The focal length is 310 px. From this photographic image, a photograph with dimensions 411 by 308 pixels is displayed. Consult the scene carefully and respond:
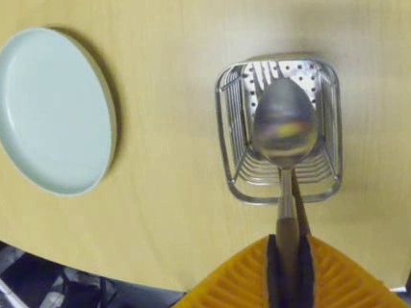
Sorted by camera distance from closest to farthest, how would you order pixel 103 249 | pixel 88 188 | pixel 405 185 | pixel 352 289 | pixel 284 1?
pixel 352 289 < pixel 284 1 < pixel 405 185 < pixel 88 188 < pixel 103 249

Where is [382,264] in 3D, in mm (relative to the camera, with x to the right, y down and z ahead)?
(215, 178, 337)

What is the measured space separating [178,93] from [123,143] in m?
0.092

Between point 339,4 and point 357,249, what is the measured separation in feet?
1.053

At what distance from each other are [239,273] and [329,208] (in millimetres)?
236

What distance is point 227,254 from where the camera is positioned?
0.376 m

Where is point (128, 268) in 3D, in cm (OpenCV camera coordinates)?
(-12.5, 19.6, 42.6)

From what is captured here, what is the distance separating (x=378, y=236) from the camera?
0.320 meters

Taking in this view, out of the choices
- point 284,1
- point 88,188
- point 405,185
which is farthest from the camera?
point 88,188

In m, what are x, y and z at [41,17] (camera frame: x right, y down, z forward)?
(-0.216, -0.170, 0.305)

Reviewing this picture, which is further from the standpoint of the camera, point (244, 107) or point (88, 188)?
point (88, 188)

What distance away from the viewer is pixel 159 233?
1.253 ft

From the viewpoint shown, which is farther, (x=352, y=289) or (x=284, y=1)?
(x=284, y=1)

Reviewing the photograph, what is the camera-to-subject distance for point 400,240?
0.317m

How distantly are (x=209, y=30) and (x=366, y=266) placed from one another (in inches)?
14.63

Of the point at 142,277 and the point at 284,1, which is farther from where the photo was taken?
the point at 142,277

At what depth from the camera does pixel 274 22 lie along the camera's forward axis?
0.827 feet

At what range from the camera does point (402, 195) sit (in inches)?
11.49

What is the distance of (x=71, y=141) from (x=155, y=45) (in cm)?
16.8

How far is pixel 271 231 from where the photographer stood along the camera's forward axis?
0.349 m

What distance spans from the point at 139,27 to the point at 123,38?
0.070 ft

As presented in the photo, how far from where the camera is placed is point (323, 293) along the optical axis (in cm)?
9.4

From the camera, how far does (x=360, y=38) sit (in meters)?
0.237
